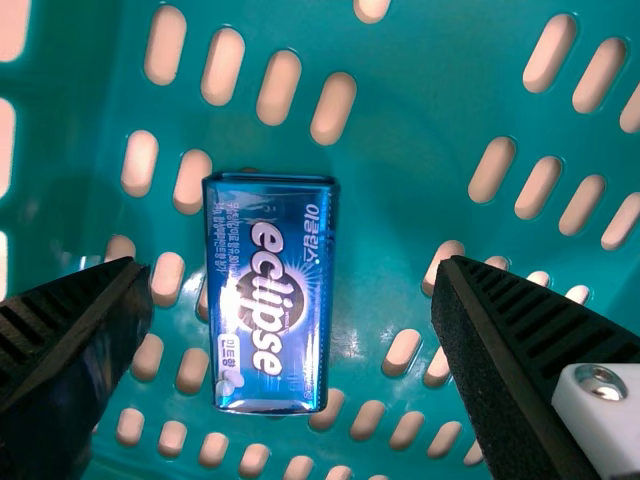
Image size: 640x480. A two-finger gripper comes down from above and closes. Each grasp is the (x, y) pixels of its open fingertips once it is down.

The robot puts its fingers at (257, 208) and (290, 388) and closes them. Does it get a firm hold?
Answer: No

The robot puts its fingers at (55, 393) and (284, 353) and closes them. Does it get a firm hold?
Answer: No

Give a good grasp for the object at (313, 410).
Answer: [[186, 281], [362, 286]]

